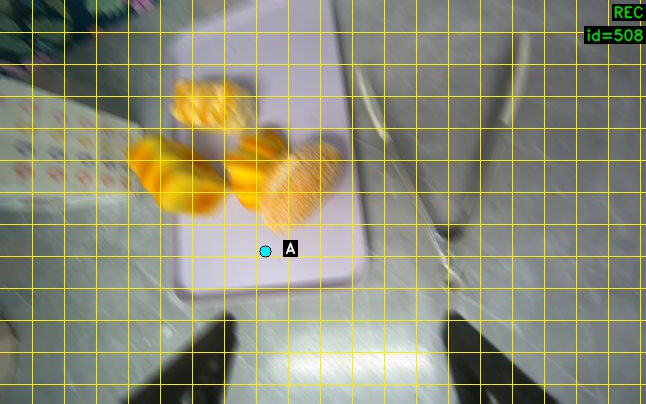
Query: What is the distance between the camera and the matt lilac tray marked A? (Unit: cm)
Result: 28.2
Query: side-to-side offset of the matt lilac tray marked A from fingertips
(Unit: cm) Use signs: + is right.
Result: -8.8
